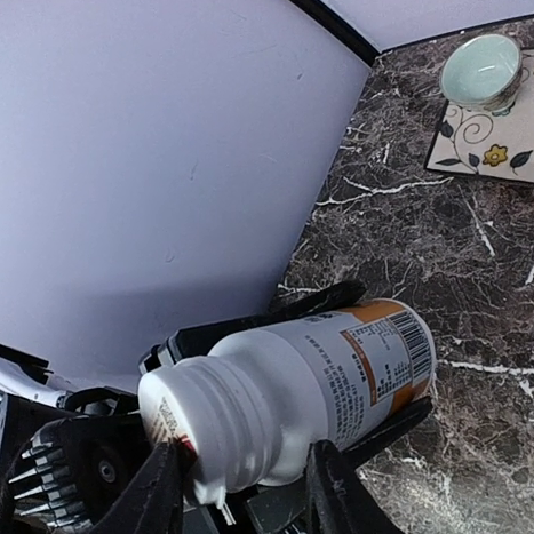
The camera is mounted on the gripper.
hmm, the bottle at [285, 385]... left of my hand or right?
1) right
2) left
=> 1) right
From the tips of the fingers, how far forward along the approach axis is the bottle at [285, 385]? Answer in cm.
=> 1.2 centimetres
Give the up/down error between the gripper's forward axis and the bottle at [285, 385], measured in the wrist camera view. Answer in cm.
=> up by 1.6 centimetres
